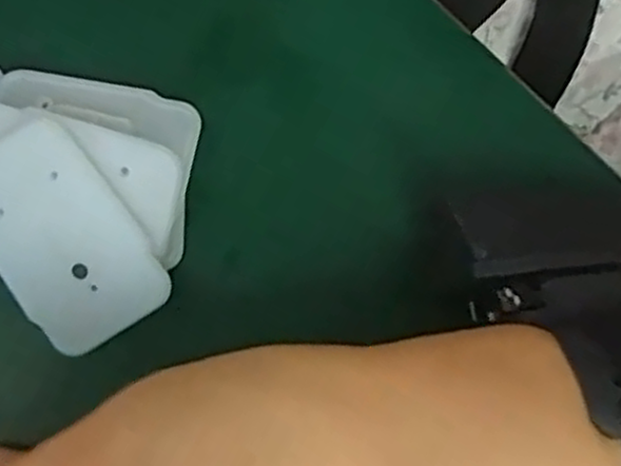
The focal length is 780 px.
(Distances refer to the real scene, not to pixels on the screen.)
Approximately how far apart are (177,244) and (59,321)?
45 millimetres

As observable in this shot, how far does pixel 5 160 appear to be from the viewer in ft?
0.749

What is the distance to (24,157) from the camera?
0.749ft

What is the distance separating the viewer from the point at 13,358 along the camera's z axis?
0.241 m

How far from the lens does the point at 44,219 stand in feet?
0.761

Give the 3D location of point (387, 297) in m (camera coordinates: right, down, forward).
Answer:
(0.023, 0.020, 0.252)

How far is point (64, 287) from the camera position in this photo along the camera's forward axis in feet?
0.775

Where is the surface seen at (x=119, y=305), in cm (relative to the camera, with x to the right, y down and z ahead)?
(-6.0, 2.2, 23.9)

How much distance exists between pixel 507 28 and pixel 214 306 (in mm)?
170

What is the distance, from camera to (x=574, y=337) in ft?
0.685

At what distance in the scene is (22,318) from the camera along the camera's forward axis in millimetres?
243

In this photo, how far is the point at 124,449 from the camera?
17.9cm

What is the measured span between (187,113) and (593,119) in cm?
19.9

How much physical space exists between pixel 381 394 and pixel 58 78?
0.480 ft

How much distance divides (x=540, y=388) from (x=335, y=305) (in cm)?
7.5

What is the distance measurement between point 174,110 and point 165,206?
34 millimetres

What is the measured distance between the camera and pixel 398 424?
0.189 meters

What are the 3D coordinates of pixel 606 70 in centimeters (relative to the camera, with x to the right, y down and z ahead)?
(12.3, -7.0, 34.4)
